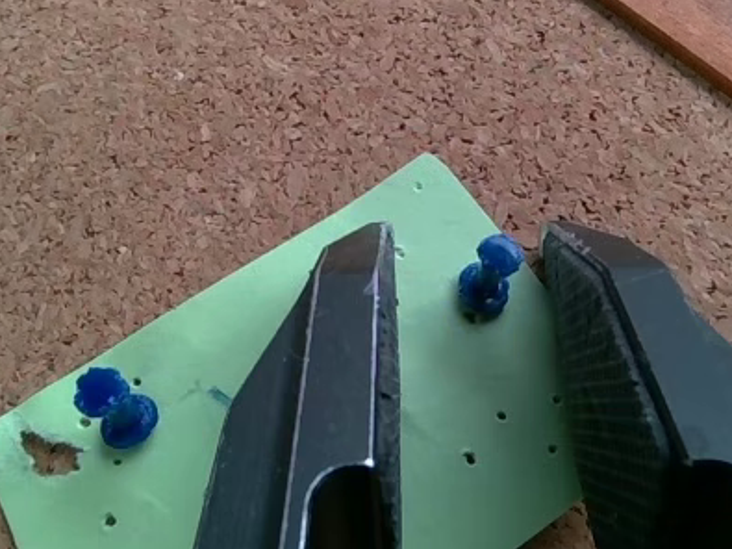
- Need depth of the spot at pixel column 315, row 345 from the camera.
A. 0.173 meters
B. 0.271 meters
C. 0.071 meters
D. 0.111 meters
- C. 0.071 meters
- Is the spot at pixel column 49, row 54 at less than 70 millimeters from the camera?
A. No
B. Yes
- A. No
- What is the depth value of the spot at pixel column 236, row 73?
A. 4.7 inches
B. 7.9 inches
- A. 4.7 inches
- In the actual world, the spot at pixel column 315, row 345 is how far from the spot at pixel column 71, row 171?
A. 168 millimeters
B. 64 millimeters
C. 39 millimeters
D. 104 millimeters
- B. 64 millimeters
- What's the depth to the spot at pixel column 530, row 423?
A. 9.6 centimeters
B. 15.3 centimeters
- A. 9.6 centimeters
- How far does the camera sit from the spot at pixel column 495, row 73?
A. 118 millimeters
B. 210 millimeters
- A. 118 millimeters
